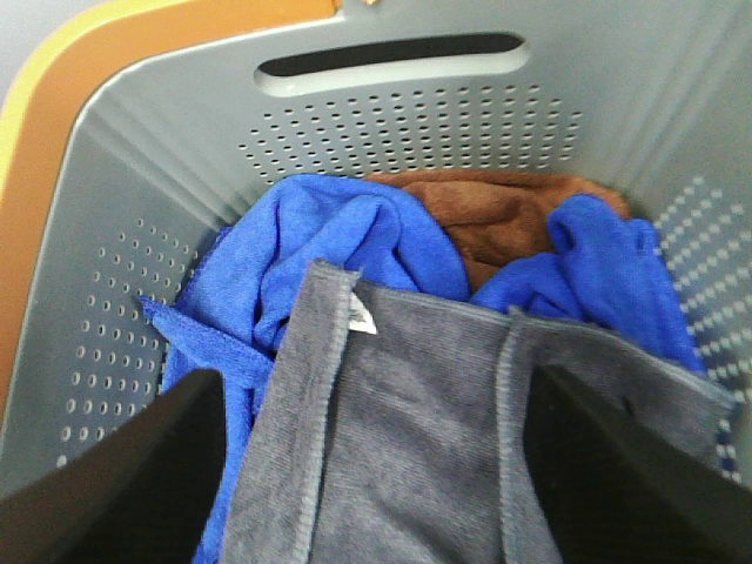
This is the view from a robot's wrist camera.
In the camera view, which horizontal direction from the towel at (491, 212) is the gripper in?
=> left
Which vertical direction in the frame gets the bright blue cloth at (606, 279) over to the basket at (625, 94)?
=> up
Does shifting the gripper leftward increase its distance from the basket at (625, 94)? Yes or no?
=> yes
Which way sideways should the bright blue cloth at (606, 279) move so that it sits halfway across the photo horizontally?
=> left
Down or up in the picture: which way must the basket at (625, 94) go to end up at the towel at (491, 212)?
=> down
